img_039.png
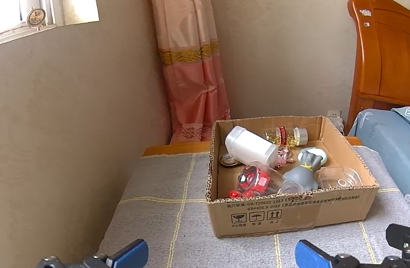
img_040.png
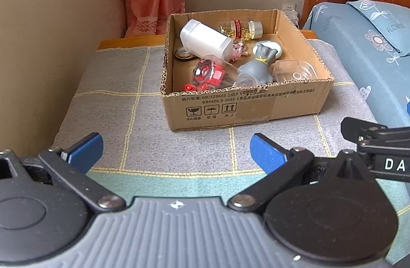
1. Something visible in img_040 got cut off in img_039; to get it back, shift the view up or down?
Down.
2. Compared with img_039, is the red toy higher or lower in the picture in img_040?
Higher.
